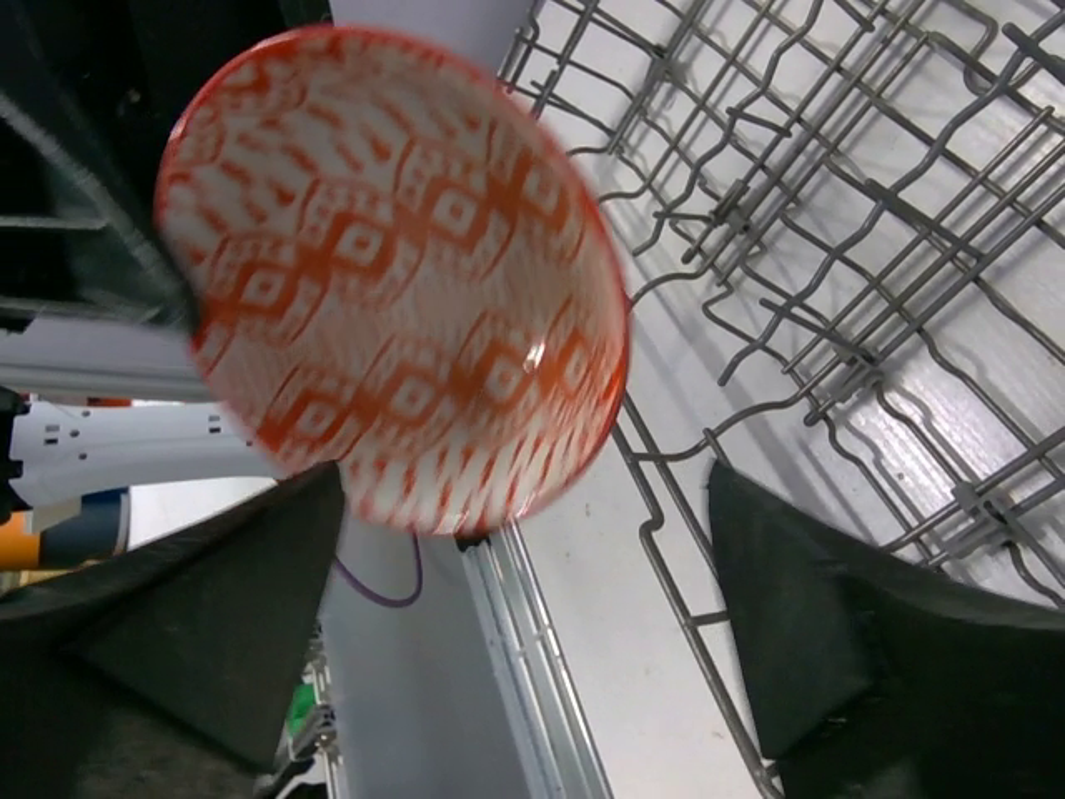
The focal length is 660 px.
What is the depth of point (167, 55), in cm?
20.3
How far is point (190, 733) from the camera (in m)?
0.086
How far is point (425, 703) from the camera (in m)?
0.656
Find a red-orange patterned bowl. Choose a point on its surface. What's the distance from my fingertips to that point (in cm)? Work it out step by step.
Where the fingertips would meet: at (521, 477), depth ≈ 14.9 cm
Red-orange patterned bowl: at (393, 248), depth ≈ 17.3 cm
Forward = object depth − fingertip depth = 17.3 − 14.9 = 2.4 cm
Right of the fingertips ≈ -3.5 cm
Down from the fingertips ≈ -5.7 cm
Distance = √(forward² + right² + down²) = √(2.4² + (-3.5)² + (-5.7)²) = 7.1 cm
